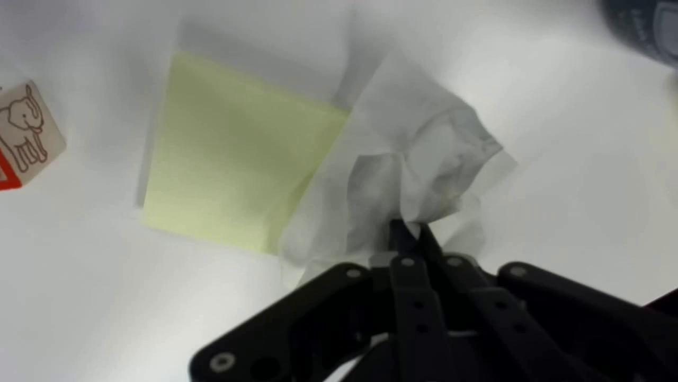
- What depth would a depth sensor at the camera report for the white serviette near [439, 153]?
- about 148 mm
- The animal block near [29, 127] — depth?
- about 140 mm
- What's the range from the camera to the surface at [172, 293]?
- about 211 mm
